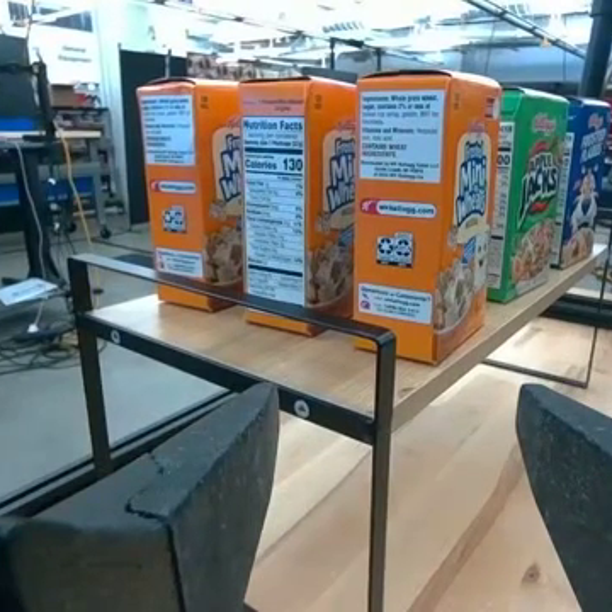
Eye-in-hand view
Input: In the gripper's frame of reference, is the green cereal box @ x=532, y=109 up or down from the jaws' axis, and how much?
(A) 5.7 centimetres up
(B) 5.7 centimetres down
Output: (A)
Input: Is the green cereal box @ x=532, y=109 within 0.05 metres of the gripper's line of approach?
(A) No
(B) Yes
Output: (A)
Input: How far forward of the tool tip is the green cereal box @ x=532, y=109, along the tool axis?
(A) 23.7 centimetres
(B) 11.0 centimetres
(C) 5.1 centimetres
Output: (A)
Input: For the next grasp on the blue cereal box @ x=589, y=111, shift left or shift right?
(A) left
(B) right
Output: (B)
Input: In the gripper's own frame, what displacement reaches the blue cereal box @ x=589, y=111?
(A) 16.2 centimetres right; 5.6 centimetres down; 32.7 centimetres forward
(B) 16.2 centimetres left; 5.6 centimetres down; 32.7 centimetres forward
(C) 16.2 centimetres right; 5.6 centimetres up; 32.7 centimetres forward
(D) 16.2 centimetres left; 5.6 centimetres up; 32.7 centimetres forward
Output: (C)
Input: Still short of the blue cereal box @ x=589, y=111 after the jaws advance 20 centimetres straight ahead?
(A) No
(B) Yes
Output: (B)
